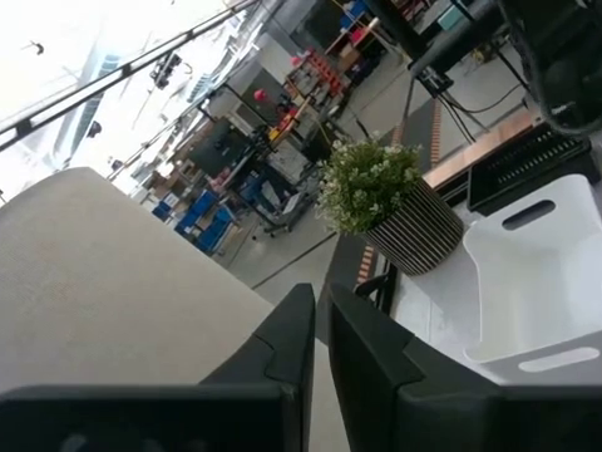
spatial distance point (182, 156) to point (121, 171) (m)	0.6
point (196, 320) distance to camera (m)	0.2
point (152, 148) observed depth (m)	4.1
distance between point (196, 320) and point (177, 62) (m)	4.4
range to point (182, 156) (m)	4.1
